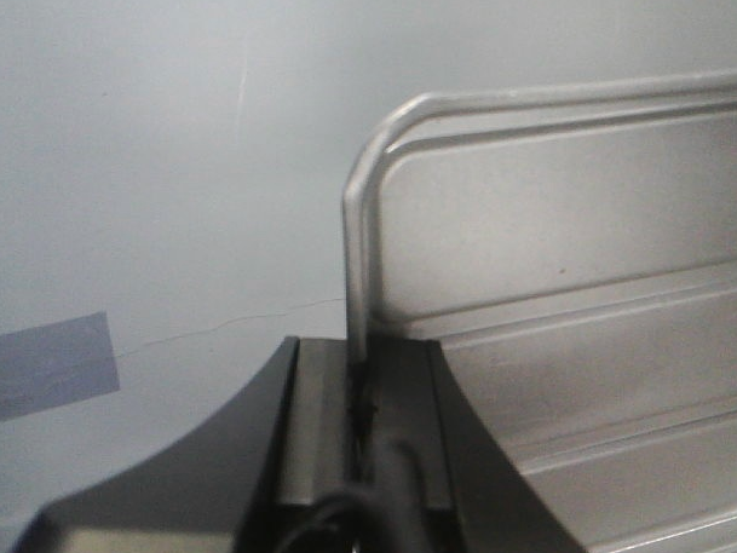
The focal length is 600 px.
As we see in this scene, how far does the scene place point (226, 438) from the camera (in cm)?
7.8

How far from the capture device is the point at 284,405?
0.091 m

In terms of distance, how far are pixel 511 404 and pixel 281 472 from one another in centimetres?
8.7

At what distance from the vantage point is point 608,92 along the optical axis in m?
0.127

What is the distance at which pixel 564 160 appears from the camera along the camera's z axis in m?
0.132

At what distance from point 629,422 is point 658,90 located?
9.0 centimetres

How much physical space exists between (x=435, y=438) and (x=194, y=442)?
0.033m

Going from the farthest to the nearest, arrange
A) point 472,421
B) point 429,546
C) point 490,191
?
1. point 490,191
2. point 472,421
3. point 429,546

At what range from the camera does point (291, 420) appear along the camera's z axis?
9.0 cm

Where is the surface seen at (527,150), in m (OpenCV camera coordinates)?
(0.034, -0.027, 0.127)

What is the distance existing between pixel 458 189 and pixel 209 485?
0.263 ft

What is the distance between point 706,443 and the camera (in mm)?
177

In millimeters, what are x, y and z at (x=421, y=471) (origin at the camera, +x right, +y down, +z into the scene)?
(7, 24, 75)

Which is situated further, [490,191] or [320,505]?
[490,191]

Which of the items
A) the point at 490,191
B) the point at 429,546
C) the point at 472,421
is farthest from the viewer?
the point at 490,191

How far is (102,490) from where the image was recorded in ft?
0.203

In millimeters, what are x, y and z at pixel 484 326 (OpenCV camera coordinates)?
(27, 11, 139)

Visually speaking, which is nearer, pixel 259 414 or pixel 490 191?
pixel 259 414

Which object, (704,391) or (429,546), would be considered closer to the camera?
(429,546)

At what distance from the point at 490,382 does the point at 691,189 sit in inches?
2.63

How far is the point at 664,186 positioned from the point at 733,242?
1.11 inches

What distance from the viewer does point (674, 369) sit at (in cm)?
16.6

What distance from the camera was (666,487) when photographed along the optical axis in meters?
0.180
